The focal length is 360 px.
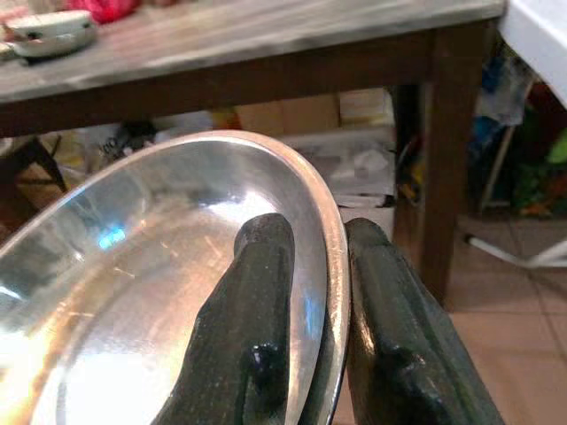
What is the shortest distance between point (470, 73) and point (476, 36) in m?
0.05

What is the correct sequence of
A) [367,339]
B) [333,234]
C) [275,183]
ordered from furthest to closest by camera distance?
[275,183]
[333,234]
[367,339]

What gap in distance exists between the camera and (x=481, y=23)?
411mm

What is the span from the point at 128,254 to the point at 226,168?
6.9cm

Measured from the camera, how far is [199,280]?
157mm

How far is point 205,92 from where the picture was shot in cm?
53.6

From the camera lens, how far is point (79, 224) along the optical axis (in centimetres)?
17.5

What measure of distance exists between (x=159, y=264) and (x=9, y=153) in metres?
1.24

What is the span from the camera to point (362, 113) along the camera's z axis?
1064mm

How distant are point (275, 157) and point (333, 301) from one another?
0.07m

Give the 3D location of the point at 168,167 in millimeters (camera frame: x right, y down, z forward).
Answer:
(-55, -19, 170)

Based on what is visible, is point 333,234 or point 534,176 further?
point 534,176

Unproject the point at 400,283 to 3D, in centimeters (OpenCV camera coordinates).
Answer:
(2.3, 1.5, 7.1)

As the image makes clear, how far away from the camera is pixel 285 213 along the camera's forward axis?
0.14 meters

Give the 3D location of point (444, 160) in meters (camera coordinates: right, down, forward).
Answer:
(0.250, -0.074, 0.566)

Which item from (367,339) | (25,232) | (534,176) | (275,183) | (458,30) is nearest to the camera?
(367,339)

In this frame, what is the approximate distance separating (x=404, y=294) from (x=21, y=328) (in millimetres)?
172

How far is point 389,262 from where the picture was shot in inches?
3.00

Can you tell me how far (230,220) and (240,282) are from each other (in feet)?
0.32

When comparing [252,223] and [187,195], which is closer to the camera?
[252,223]

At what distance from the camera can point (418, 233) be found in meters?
0.73

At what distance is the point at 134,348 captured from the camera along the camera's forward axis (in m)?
0.15

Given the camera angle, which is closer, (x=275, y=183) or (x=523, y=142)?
(x=275, y=183)
